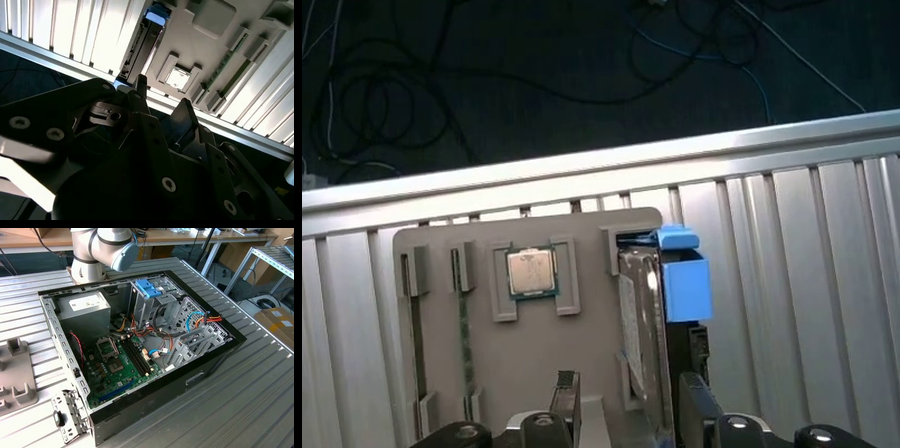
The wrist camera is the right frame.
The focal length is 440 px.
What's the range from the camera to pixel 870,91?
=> It's about 123.0cm away.
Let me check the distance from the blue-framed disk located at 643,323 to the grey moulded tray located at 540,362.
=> Straight line: 14.1cm.
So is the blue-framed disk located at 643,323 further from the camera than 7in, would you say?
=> yep
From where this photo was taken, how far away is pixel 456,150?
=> 115.5cm or so.
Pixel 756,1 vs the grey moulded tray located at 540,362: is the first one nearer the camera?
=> nope
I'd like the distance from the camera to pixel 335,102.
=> Roughly 114.6cm.
